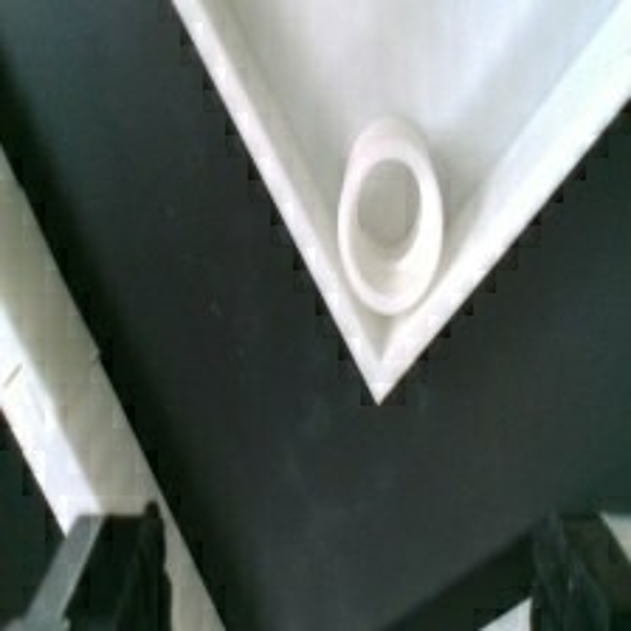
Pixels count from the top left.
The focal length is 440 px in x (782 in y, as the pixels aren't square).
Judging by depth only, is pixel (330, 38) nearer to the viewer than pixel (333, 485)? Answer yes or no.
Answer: yes
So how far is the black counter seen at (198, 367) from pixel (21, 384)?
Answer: 67 mm
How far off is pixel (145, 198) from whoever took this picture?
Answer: 176 mm
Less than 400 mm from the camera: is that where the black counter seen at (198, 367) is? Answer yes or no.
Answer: yes
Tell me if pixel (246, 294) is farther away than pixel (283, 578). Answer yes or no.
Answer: no
